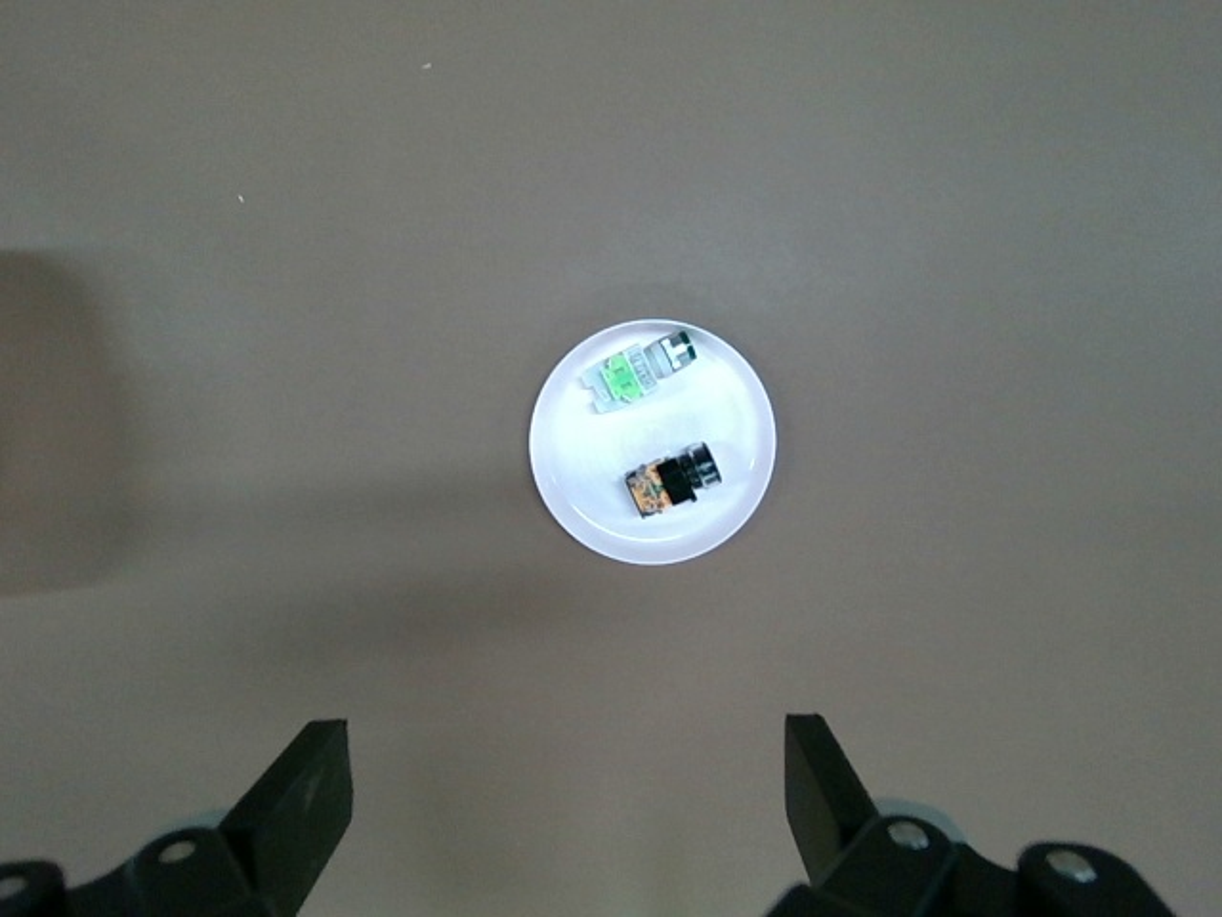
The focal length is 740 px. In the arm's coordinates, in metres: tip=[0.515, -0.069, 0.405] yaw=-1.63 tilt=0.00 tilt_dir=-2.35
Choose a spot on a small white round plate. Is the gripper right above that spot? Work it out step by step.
Small white round plate: pixel (715, 402)
Going straight down, the gripper lands at: (594, 476)
Gap right in the image ≈ 0.092 m
Gap up in the image ≈ 0.056 m
Image right, in the arm's axes = (cos(yaw), sin(yaw)) = (cos(-1.63), sin(-1.63)) = (-0.059, -0.998)
Image up, in the arm's axes = (-sin(yaw), cos(yaw)) = (0.998, -0.059)
Move = gap right × image right + gap up × image up = 0.092 × (-0.059, -0.998) + 0.056 × (0.998, -0.059) = (0.050, -0.095) m
Goal = tip + move = (0.515, -0.069) + (0.050, -0.095) = (0.565, -0.164) m
Distance to move = √(0.050² + (-0.095)²) = 0.107 m
Lined up (within 0.02 m)? 0.107 ≥ 0.02, so no
